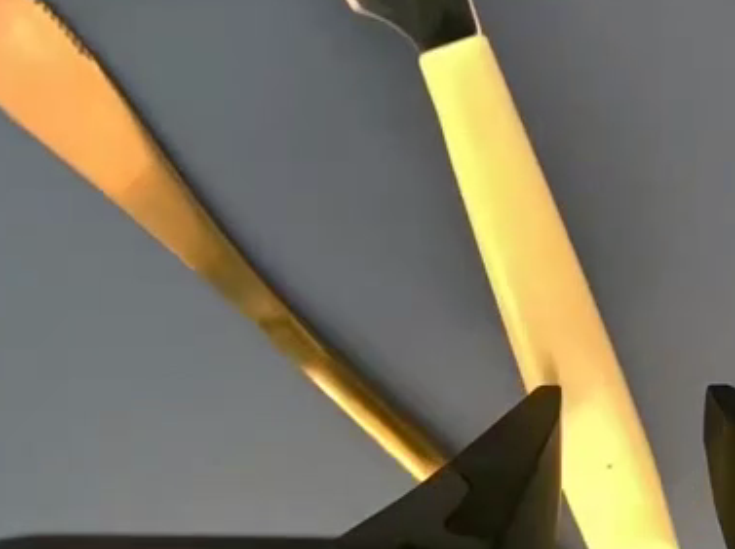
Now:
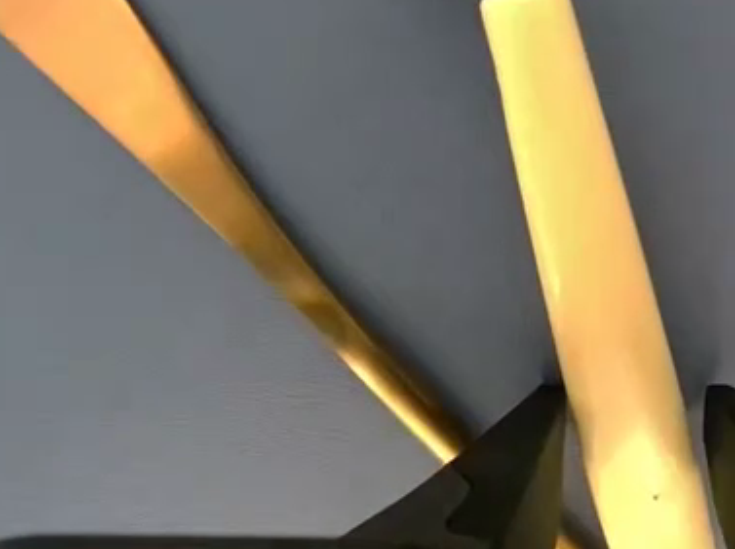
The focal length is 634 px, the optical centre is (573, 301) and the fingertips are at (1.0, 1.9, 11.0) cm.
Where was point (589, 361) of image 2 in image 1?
[544, 356]
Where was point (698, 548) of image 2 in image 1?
[655, 510]
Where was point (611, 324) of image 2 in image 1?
[559, 319]
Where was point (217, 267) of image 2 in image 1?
[183, 289]
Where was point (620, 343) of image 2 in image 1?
[569, 336]
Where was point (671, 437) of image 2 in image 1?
[619, 413]
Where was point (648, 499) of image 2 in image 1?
[602, 468]
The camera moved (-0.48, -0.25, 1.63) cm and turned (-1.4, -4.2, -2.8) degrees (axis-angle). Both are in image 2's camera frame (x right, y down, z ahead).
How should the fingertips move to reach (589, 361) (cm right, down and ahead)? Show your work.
In image 1: (544, 356)
Lens distortion: small
With the camera's turn undone = (544, 356) rotated by (1.4, 4.2, 2.8) degrees = (588, 340)
Parallax in y = 340 - 361 = -21 px
Pixels from centre = 340 - 301 = 39 px
Depth = (focal length * move down - pixels from centre * move ahead) / parallax = (634 * (-0.25) - 39 * 1.63) / (-21) = (-158.5 - 63.57) / (-21) = -222.07 / (-21) = 10.6 cm
Right of the camera = (x - centre x) * depth / focal length = (589 - 573) * 10.6 / 634 = 0.3 cm
Down from the camera = (y - centre y) * depth / focal length = (361 - 301) * 10.6 / 634 = 1.0 cm
Offset = (right, down, depth) - fingertips = (0.3, 1.0, 10.6) - (1.0, 1.9, 11.0) = (-0.7, -0.9, -0.4) cm
If I closed now, would that point be between the fingertips? yes
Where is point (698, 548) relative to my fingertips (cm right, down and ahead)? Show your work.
In image 1: (655, 510)
Lens distortion: small
With the camera's turn undone = (655, 510) rotated by (1.4, 4.2, 2.8) degrees = (692, 500)
Parallax in y = 500 - 548 = -48 px
Pixels from centre = 500 - 301 = 199 px
Depth = (focal length * move down - pixels from centre * move ahead) / parallax = (634 * (-0.25) - 199 * 1.63) / (-48) = (-158.5 - 324.37) / (-48) = -482.87 / (-48) = 10.1 cm
Right of the camera = (x - centre x) * depth / focal length = (698 - 573) * 10.1 / 634 = 2.0 cm
Down from the camera = (y - centre y) * depth / focal length = (548 - 301) * 10.1 / 634 = 3.9 cm
Offset = (right, down, depth) - fingertips = (2.0, 3.9, 10.1) - (1.0, 1.9, 11.0) = (1.0, 2.0, -0.9) cm
If I closed now, would that point be between the fingertips? maybe
